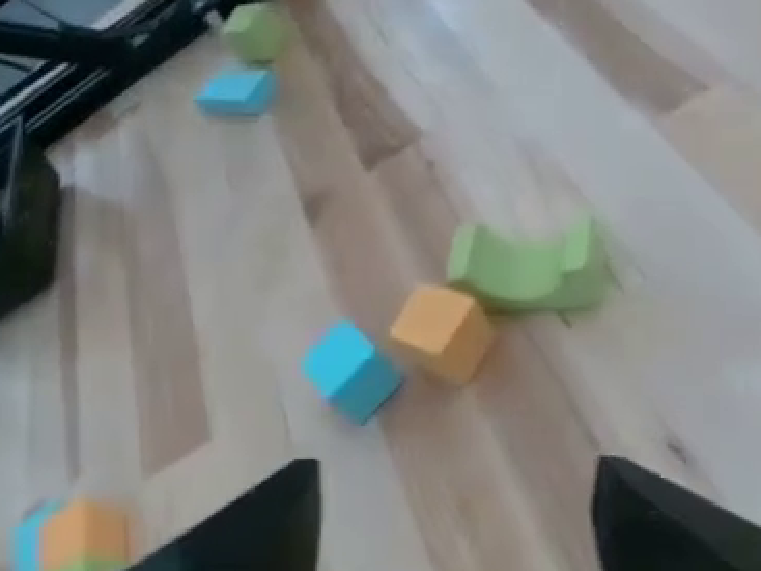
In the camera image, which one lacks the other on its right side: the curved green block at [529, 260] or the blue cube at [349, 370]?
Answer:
the curved green block
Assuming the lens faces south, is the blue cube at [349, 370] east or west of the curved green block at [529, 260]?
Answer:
east
